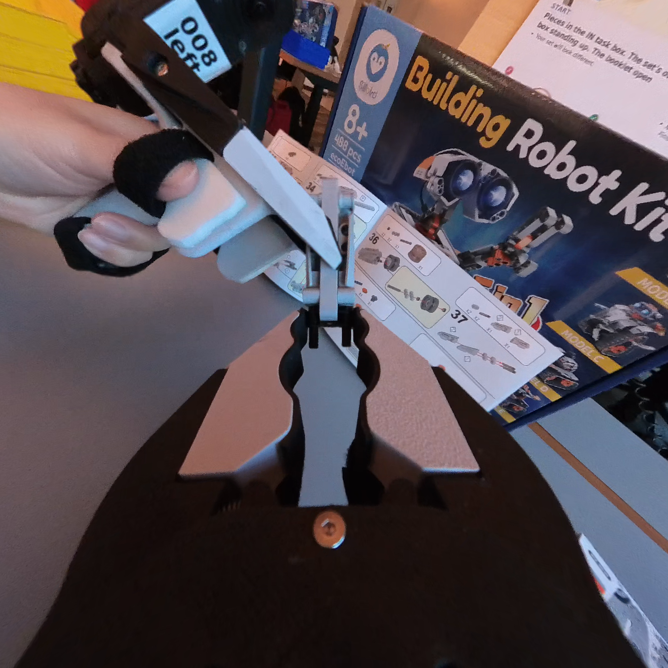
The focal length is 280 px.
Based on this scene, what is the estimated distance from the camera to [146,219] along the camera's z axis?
0.149 meters

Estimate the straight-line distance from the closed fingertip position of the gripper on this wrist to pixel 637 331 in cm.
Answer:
18.7

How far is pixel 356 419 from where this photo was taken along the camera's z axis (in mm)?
237

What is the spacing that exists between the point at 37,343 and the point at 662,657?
0.492 m

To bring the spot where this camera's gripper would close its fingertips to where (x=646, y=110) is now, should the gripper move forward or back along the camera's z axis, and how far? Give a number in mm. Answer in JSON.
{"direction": "forward", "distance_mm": 72}

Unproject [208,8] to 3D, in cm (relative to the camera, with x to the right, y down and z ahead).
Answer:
(-6.5, -17.0, 14.6)

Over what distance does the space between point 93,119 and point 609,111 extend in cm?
36.7

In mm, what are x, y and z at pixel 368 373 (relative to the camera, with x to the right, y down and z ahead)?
(13, 15, 106)

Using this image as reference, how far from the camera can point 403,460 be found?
6.5 cm

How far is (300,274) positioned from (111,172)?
17.5cm

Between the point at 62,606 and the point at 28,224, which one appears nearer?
the point at 62,606

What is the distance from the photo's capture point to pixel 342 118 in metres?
0.263

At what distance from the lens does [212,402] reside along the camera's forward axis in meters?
0.081

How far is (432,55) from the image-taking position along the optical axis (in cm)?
19.8

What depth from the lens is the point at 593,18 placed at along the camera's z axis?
0.230 meters

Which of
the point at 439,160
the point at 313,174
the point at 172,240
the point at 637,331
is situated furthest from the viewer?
the point at 313,174

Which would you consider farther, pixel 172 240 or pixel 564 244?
pixel 564 244

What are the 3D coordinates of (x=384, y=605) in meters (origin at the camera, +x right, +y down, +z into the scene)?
(0.008, 0.040, 0.042)

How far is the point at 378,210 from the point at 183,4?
0.563 feet

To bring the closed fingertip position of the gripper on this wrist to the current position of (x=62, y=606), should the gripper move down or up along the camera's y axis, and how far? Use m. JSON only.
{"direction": "down", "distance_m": 0.057}

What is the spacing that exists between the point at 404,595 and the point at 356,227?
10.26 inches

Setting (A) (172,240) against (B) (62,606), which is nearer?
(B) (62,606)

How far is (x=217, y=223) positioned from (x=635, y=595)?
1.360 ft

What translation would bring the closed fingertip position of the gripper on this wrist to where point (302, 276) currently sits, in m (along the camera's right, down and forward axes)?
(-0.031, -0.046, 0.133)

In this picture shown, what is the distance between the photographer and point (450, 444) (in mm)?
69

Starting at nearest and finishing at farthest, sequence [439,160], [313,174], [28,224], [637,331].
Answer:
[28,224] < [637,331] < [439,160] < [313,174]

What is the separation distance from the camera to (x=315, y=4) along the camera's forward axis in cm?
163.5
